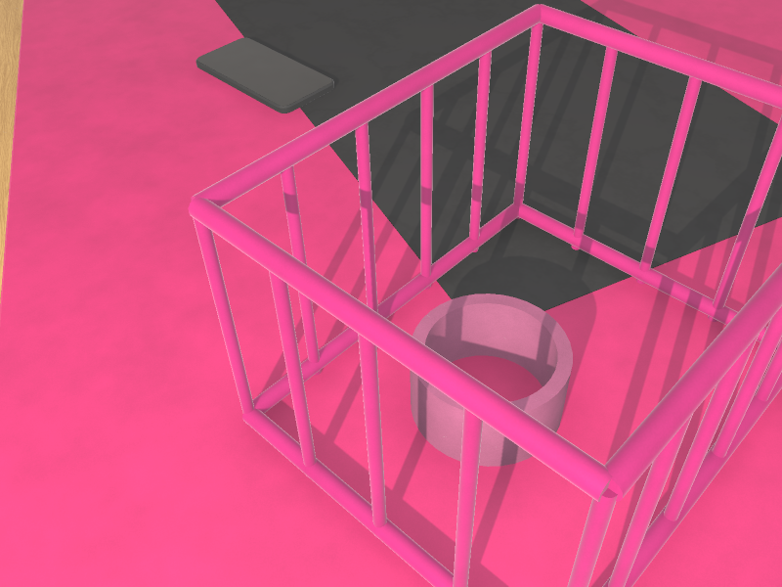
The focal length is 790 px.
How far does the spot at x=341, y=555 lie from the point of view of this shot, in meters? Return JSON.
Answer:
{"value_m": 0.415}
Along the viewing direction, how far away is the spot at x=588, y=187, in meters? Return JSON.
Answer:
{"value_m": 0.543}
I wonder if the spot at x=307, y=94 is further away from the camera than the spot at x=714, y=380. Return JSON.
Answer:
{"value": true}
